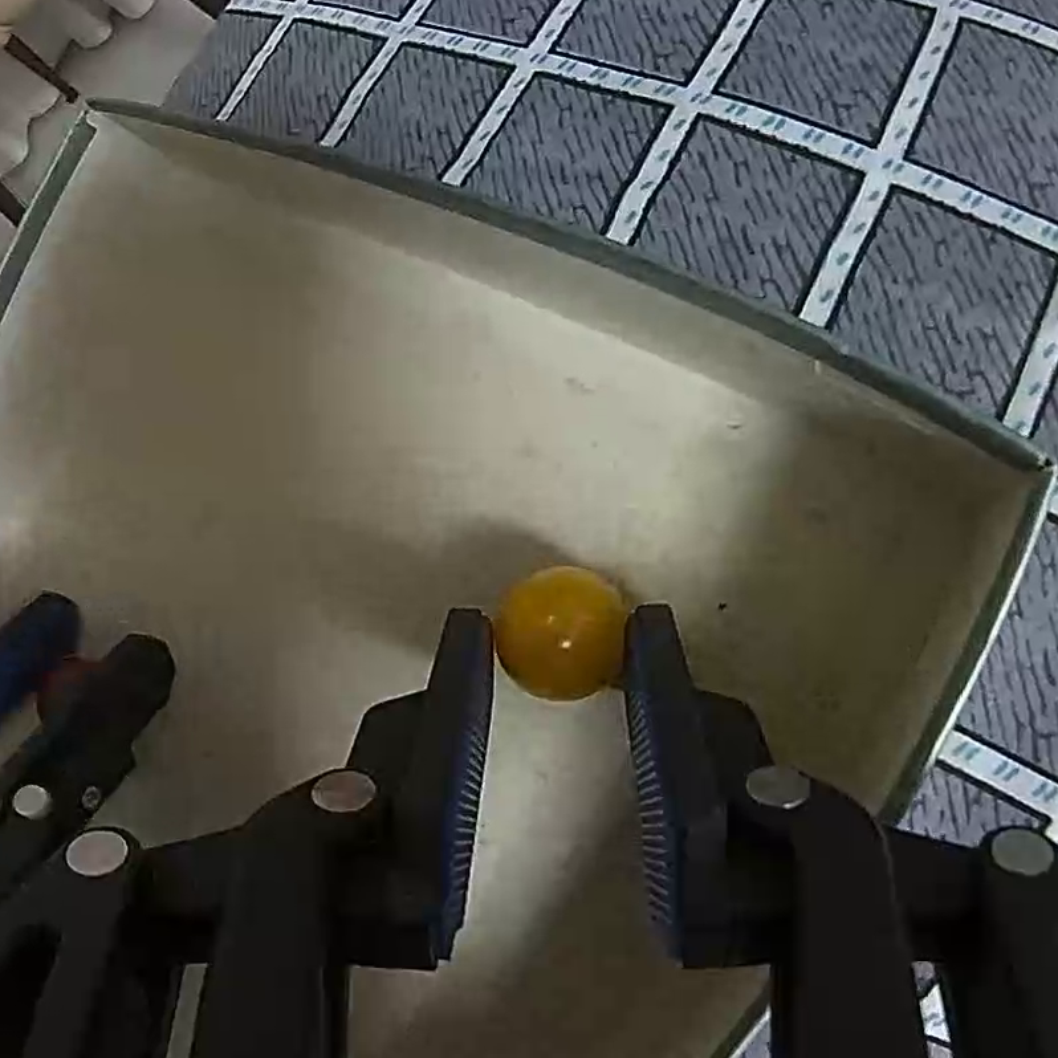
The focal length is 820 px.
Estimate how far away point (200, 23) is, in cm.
106.1
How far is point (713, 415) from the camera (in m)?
0.132
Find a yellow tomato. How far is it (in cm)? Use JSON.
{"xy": [561, 623], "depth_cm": 11.5}
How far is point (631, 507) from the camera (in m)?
0.133
